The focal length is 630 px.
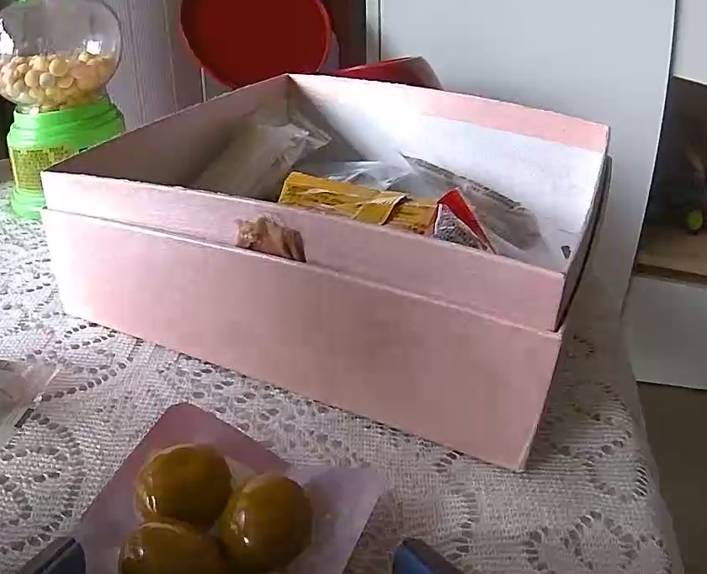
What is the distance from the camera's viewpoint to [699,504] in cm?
87.4

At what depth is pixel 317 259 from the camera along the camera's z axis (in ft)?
0.61

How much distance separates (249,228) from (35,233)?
0.663ft

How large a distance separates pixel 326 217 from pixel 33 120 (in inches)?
9.93

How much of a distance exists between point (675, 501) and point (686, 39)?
706 millimetres

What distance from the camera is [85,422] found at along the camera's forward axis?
19.4cm

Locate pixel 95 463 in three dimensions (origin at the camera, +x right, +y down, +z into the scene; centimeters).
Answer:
(-8.1, 5.4, 17.9)

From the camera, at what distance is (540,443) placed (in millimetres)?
197

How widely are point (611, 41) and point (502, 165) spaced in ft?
2.05

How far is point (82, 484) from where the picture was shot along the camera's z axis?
17.0cm

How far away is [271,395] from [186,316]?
4.2 centimetres

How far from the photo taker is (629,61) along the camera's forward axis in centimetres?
81.7

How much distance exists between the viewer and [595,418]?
21.0 cm

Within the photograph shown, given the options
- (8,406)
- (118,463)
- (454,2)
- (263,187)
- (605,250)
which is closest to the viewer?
(118,463)

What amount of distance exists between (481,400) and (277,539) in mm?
72

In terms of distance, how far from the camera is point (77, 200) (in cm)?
22.1

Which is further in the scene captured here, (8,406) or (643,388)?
(643,388)

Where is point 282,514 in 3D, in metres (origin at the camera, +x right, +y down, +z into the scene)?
(-0.017, 0.056, 0.148)

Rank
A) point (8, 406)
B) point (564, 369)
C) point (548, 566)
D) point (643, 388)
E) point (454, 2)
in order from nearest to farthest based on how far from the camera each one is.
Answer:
point (548, 566) < point (8, 406) < point (564, 369) < point (454, 2) < point (643, 388)

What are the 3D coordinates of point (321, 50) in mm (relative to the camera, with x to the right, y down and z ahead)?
(-31, -308, 776)

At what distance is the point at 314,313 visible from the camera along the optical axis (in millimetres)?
193

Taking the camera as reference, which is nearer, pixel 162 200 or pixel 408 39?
pixel 162 200

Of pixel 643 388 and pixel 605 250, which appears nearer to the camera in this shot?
pixel 605 250
